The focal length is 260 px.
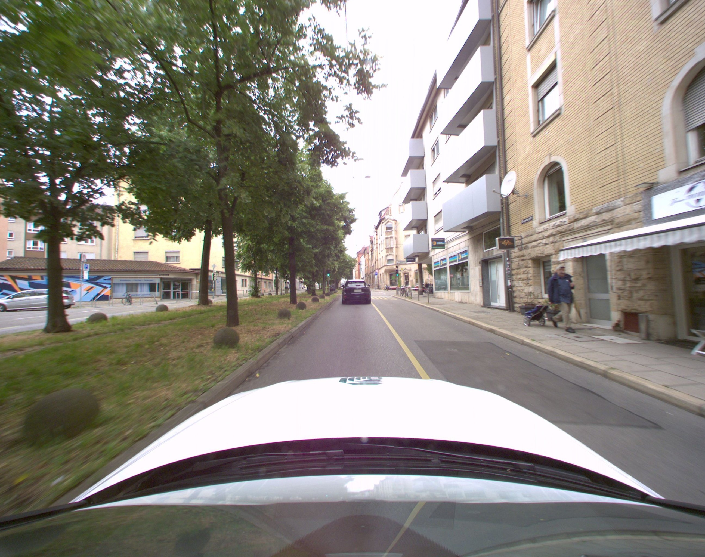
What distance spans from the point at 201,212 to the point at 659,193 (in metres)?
10.2

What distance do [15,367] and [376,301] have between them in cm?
1688

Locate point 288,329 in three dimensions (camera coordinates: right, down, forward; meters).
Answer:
(-1.97, 1.49, 7.55)

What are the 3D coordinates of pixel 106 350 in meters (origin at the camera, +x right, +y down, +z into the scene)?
(-4.81, 1.39, 5.06)

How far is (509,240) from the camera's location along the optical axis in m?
10.3

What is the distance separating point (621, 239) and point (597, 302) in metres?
3.68

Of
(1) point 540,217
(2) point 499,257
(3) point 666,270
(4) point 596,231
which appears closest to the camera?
(3) point 666,270

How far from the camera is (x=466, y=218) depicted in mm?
12585

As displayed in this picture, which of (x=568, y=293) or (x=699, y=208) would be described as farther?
(x=568, y=293)

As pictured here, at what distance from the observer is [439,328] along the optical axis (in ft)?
27.7

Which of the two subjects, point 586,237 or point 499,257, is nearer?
point 586,237

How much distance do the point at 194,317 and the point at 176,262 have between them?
87.2 ft

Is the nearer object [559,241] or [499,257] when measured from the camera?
[559,241]

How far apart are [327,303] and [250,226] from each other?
7.08 m

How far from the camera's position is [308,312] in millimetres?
11718

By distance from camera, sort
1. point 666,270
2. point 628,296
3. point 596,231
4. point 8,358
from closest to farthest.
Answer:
point 8,358 → point 666,270 → point 628,296 → point 596,231

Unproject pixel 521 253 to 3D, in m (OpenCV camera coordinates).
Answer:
(6.46, -0.92, 10.39)

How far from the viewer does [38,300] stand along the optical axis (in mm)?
19615

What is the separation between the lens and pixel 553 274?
731 cm

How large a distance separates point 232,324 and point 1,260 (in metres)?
40.0

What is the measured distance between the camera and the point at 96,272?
82.7 feet

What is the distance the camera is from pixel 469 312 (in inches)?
431

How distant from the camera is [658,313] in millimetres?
5837
